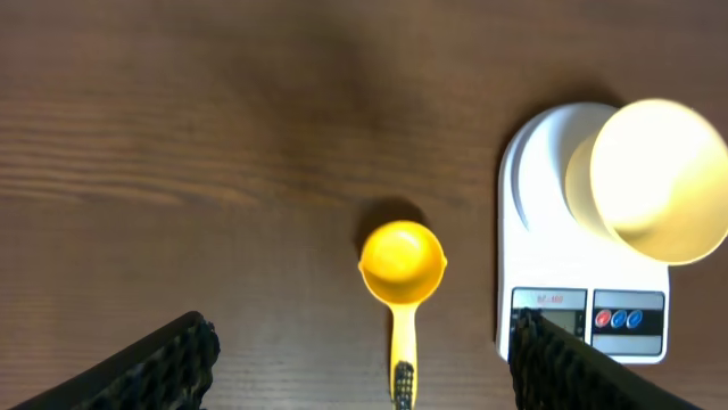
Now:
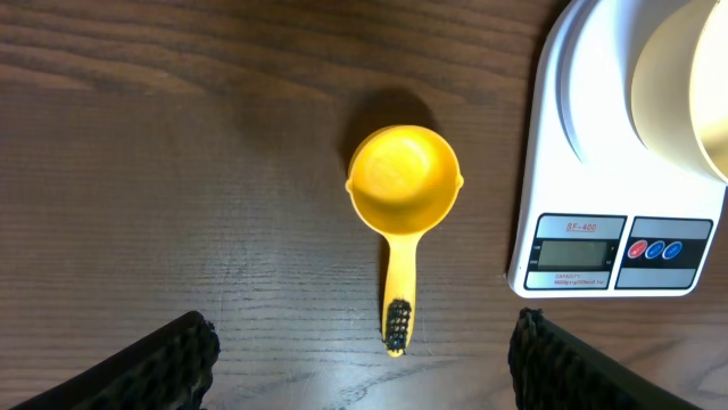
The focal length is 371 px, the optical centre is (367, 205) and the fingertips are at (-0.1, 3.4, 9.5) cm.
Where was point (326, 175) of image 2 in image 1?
[345, 261]
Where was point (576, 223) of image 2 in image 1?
[544, 295]
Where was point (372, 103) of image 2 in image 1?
[378, 208]
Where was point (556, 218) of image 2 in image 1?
[527, 291]
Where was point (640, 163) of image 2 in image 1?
[587, 245]
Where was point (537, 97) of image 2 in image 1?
[500, 198]
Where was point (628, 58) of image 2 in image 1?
[560, 167]
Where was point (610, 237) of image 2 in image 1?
[576, 307]
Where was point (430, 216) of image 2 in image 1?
[424, 290]
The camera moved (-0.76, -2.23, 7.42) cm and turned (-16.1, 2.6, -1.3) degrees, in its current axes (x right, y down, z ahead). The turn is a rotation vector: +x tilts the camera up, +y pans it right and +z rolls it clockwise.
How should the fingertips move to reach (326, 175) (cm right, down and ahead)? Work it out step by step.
Match in image 1: (345, 261)
Lens distortion: small
Corrected for the turn = (345, 261) rotated by (16.1, -2.6, 1.3) degrees = (328, 155)
Parallax in y = 155 − 175 = -20 px
Pixels from centre = 155 − 205 = -50 px
Depth = (focal length × move down − pixels from centre × move ahead) / parallax = (371 × (-2.23) − (-50) × 7.42) / (-20) = (-827.33 − (-371)) / (-20) = -456.33 / (-20) = 22.8 cm
Right of the camera = (x − centre x) × depth / focal length = (326 − 367) × 22.8 / 371 = -2.5 cm
Down from the camera = (y − centre y) × depth / focal length = (175 − 205) × 22.8 / 371 = -1.8 cm
From the fingertips = (right, down, depth) − fingertips = (-2.5, -1.8, 22.8) − (-0.1, 3.4, 9.5) = (-2.4, -5.2, 13.3) cm
Would the fingertips close on that exact spot? no
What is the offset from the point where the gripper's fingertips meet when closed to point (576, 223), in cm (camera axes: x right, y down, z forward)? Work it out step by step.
Match in image 1: (544, 295)
Lens distortion: small
Corrected for the turn = (544, 295) rotated by (16.1, -2.6, 1.3) degrees = (518, 192)
Parallax in x = 518 − 576 = -58 px
Pixels from centre = 518 − 367 = 151 px
Depth = (focal length × move right − pixels from centre × move ahead) / parallax = (371 × (-0.76) − 151 × 7.42) / (-58) = (-281.96 − 1120.42) / (-58) = -1402.38 / (-58) = 24.2 cm
Right of the camera = (x − centre x) × depth / focal length = (576 − 367) × 24.2 / 371 = 13.6 cm
Down from the camera = (y − centre y) × depth / focal length = (223 − 205) × 24.2 / 371 = 1.2 cm
From the fingertips = (right, down, depth) − fingertips = (13.6, 1.2, 24.2) − (-0.1, 3.4, 9.5) = (13.7, -2.2, 14.7) cm
Would the fingertips close on that exact spot? no
